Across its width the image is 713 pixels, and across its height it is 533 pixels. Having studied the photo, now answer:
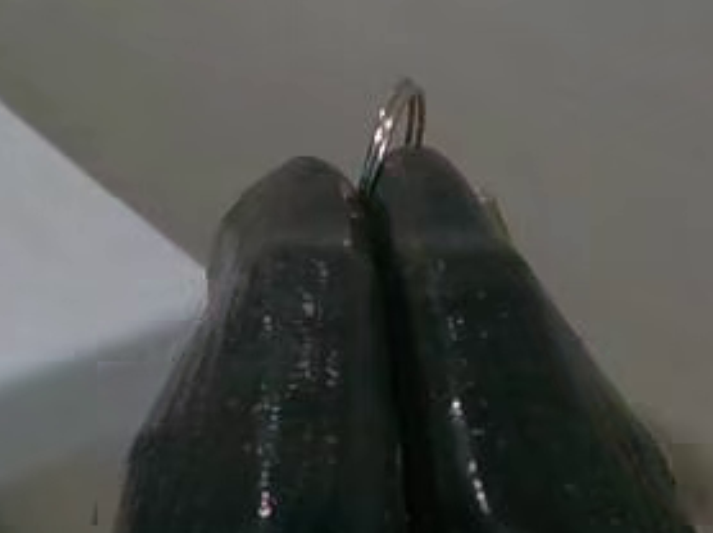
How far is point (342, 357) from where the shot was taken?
0.067 m

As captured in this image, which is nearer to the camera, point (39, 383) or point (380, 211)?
point (380, 211)

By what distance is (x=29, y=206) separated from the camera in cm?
33.1

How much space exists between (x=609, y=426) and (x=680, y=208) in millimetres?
257

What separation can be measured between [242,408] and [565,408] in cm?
2.0

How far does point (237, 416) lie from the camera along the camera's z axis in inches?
2.46

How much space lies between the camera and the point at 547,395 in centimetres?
6.7

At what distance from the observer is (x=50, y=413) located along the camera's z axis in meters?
0.279

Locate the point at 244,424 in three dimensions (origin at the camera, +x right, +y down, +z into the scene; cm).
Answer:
(-0.7, 0.9, 6.2)

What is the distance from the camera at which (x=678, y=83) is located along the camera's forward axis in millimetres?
301

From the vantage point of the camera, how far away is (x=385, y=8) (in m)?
0.370

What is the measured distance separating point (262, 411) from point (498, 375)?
15mm

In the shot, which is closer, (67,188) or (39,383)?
(39,383)

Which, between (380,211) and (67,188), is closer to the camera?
(380,211)

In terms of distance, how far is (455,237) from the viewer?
79 millimetres

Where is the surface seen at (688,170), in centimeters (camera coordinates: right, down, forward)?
(9.4, -2.8, 30.7)

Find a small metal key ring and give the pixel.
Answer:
(396, 129)

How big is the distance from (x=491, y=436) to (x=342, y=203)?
28 millimetres
